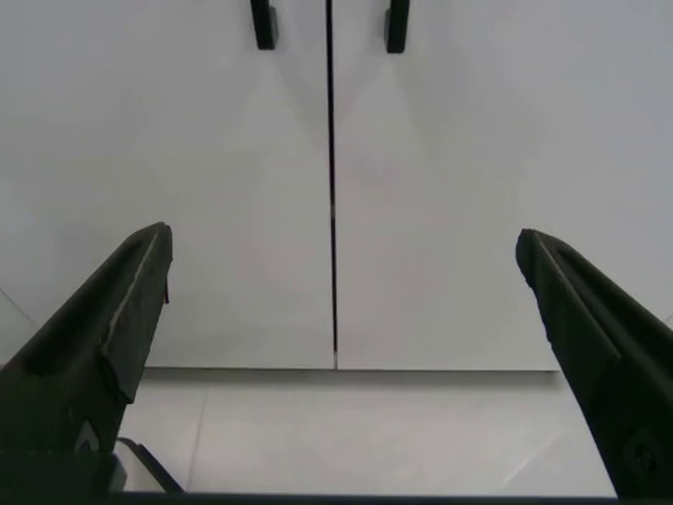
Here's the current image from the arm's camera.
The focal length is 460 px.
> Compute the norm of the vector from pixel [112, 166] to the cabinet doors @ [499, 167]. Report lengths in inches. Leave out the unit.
12.8
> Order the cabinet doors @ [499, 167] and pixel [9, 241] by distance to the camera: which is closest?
cabinet doors @ [499, 167]
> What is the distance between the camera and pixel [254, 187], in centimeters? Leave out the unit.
39.7
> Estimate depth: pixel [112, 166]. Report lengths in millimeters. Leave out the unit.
382
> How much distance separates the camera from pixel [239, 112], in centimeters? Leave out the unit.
34.3
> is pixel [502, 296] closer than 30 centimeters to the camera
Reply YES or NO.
NO.
